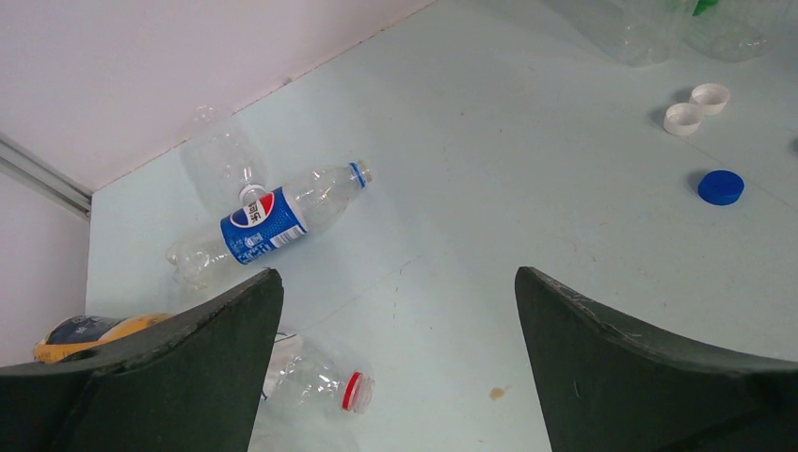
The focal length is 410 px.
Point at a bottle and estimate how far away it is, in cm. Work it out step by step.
Pixel: (303, 206)
Opposite edges: (258, 199), (282, 245)
Apparent span = √((282 − 258)² + (245 − 199)²) = 52 px
Actual span ≈ 5.5 cm
Depth = focal length × actual span ÷ apparent span = 410 × 5.5 ÷ 52 = 43.4 cm
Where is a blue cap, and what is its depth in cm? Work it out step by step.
Pixel: (722, 185)
Opposite edges: (720, 170), (720, 204)
Apparent span = 204 − 170 = 34 px
Actual span ≈ 3.1 cm
Depth = focal length × actual span ÷ apparent span = 410 × 3.1 ÷ 34 = 37.4 cm
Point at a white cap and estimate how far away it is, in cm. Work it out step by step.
Pixel: (710, 96)
Opposite edges: (698, 87), (724, 107)
Apparent span = √((724 − 698)² + (107 − 87)²) = 33 px
Actual span ≈ 3.2 cm
Depth = focal length × actual span ÷ apparent span = 410 × 3.2 ÷ 33 = 39.8 cm
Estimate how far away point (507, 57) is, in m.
0.521
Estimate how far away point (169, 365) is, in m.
0.074
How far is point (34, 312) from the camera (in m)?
0.479
